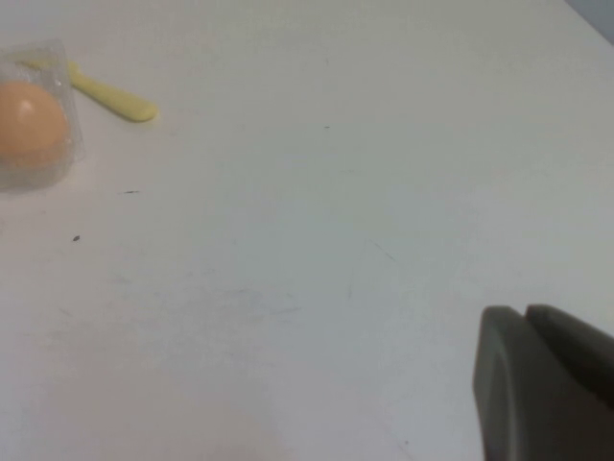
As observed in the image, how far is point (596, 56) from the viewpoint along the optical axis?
48.5 cm

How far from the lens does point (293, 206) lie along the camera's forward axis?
0.346m

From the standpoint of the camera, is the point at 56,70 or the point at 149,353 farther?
the point at 56,70

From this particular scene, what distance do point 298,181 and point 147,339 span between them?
140mm

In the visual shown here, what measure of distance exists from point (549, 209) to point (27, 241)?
0.985ft

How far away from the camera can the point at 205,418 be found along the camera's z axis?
243 mm

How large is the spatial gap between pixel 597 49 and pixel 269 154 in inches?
12.24

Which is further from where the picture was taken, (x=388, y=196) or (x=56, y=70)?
(x=56, y=70)

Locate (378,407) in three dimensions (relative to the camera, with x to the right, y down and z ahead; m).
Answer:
(0.033, 0.072, 0.245)

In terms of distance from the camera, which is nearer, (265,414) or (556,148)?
(265,414)

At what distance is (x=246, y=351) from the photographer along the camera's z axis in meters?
0.269

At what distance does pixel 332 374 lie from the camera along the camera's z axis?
25.9 centimetres

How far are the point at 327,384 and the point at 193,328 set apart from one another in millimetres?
71

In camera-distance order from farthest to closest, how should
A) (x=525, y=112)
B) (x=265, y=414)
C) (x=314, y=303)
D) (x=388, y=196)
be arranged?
(x=525, y=112) > (x=388, y=196) > (x=314, y=303) > (x=265, y=414)

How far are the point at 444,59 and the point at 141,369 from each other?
35.5 cm

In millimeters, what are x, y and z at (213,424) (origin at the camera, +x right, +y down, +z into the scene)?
(-35, 77, 241)

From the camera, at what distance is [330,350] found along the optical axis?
0.269m

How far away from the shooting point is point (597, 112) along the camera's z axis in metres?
0.423

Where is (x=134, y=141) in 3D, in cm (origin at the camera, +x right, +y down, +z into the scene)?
(-11.1, -6.5, 39.3)

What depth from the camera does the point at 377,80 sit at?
452 mm

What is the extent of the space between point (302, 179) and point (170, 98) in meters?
0.137

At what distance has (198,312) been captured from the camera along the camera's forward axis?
287 mm

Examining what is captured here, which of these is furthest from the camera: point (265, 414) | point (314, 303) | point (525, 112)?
point (525, 112)
